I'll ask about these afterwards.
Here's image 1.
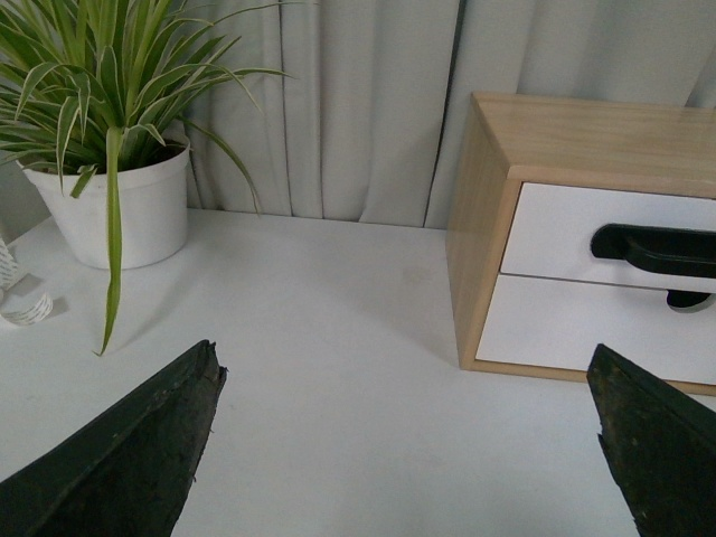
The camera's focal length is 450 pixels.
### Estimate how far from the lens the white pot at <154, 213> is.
52.7 centimeters

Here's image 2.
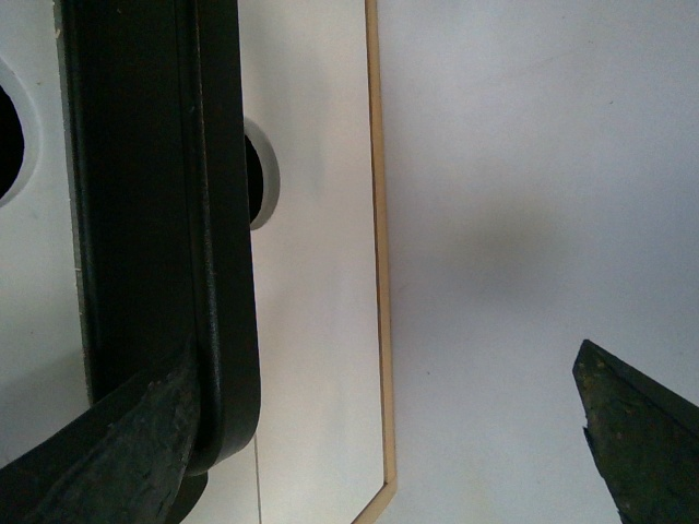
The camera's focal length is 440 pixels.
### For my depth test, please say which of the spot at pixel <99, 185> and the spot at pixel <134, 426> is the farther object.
The spot at pixel <99, 185>

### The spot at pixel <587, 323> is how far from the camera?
20.1 centimeters

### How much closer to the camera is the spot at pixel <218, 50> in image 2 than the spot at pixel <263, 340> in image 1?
36.7 centimeters

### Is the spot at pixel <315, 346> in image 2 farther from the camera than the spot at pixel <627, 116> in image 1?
No

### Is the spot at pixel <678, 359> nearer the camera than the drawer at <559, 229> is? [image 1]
No

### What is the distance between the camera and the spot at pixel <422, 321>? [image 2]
24.1 centimeters

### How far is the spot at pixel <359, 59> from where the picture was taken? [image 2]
22.2 centimeters

